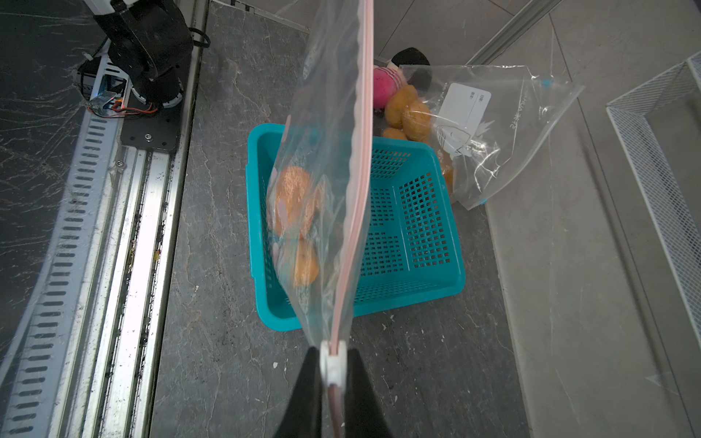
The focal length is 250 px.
Question: In this picture, how far from the camera is pixel (50,121), in inches?
Answer: Around 13.1 in

Question: What's the depth to pixel (535,48), in inches?
Answer: Around 24.0 in

Question: So how far away from us is pixel (106,301) in this picture, in inches?
Answer: Around 12.3 in

Question: What is the distance between pixel (478,127) and pixel (606,323), measured point to point, in inches?
Answer: Around 16.5 in

Question: Find the distance between pixel (478,127) and the camera. Answer in inches.
Answer: Around 17.6 in

Question: How far is pixel (497,246) from where the picture was taken, in inches?
Answer: Around 25.5 in

Question: How far from the camera would you say pixel (606,323) is, in inches?
Answer: Around 18.1 in

Question: Quick one: depth of pixel (124,376), in inches?
Answer: Around 11.9 in

